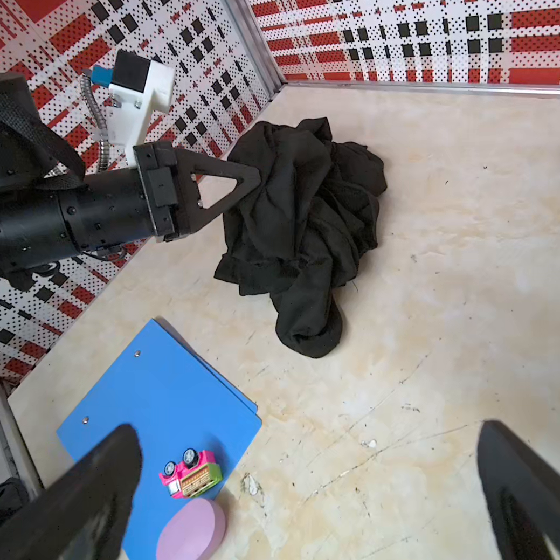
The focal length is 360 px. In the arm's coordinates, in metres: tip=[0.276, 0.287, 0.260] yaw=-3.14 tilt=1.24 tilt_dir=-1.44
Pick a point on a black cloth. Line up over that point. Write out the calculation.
Black cloth: pixel (301, 226)
Going straight down, the gripper lands at: (431, 545)
Gap right in the picture ~ -0.070 m
Gap up in the picture ~ 0.250 m
Picture right, in the arm's axes = (cos(yaw), sin(yaw)) = (cos(-3.14), sin(-3.14)) = (-1.000, -0.002)
Picture up, in the arm's axes = (-sin(yaw), cos(yaw)) = (0.002, -1.000)
Move = gap right * picture right + gap up * picture up = -0.070 * (-1.000, -0.002) + 0.250 * (0.002, -1.000) = (0.071, -0.250) m
Goal = tip + move = (0.276, 0.287) + (0.071, -0.250) = (0.347, 0.037) m
Distance to move = sqrt(0.071**2 + (-0.250)**2) = 0.260 m
Lined up before the move (within 0.02 m)? 0.260 >= 0.02, so no
